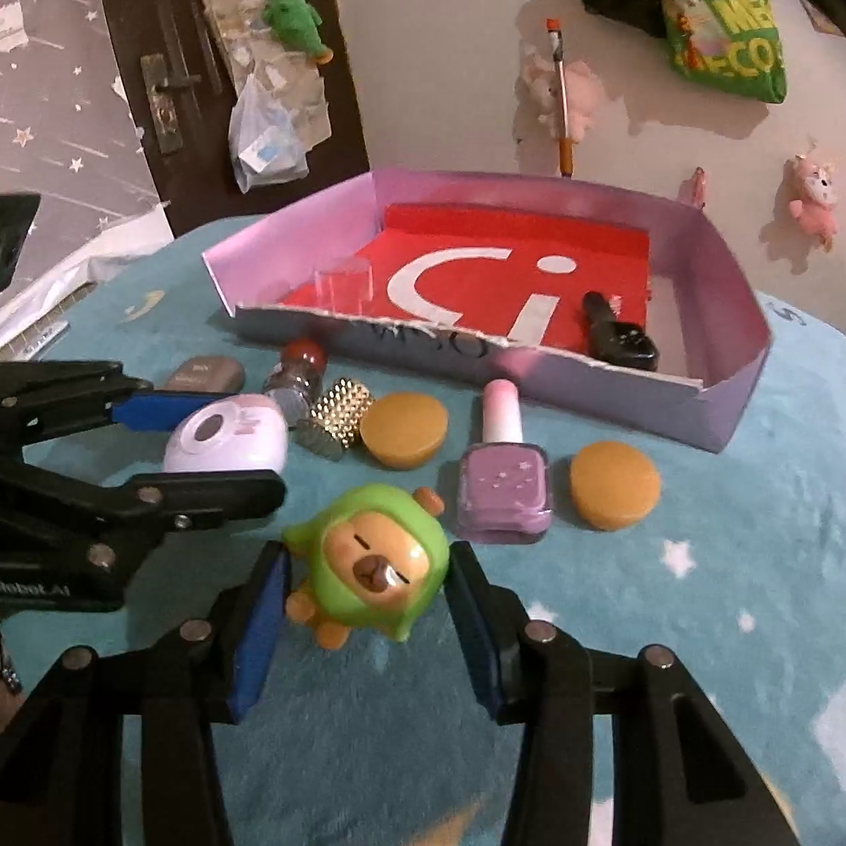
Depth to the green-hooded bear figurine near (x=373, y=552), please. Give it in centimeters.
9.6 centimeters
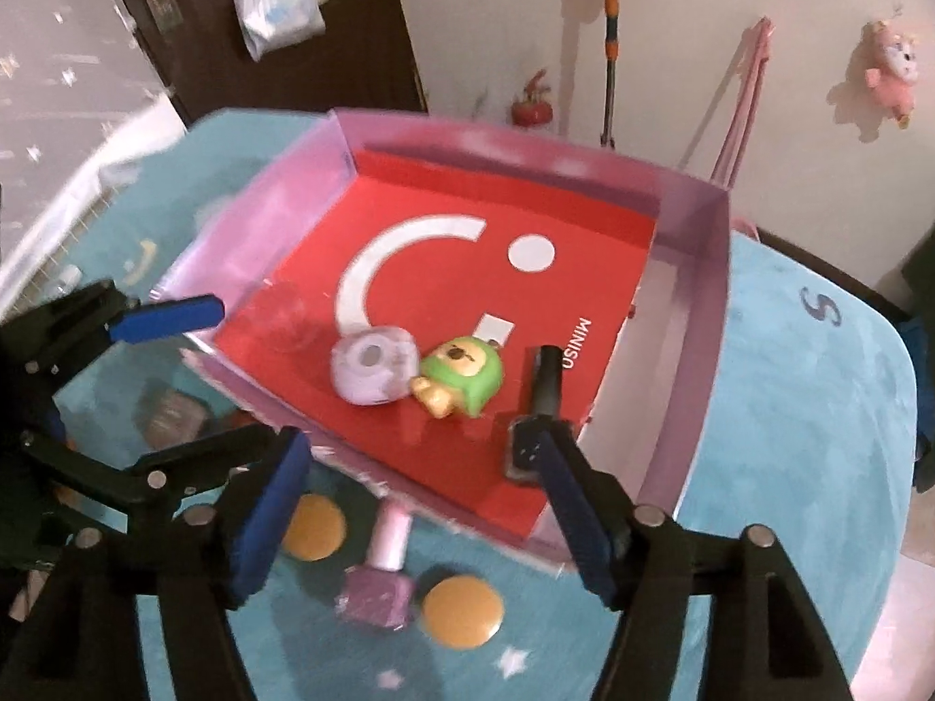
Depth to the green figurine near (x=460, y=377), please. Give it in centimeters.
20.4 centimeters
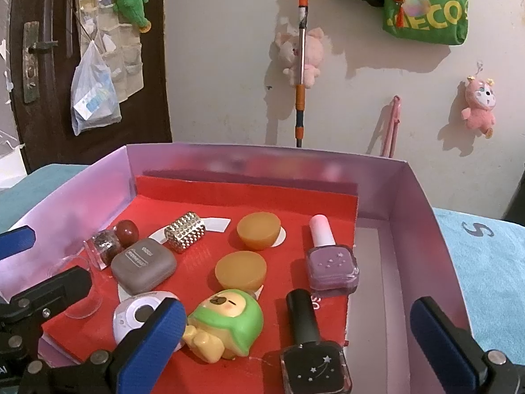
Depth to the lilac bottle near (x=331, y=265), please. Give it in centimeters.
18.5 centimeters
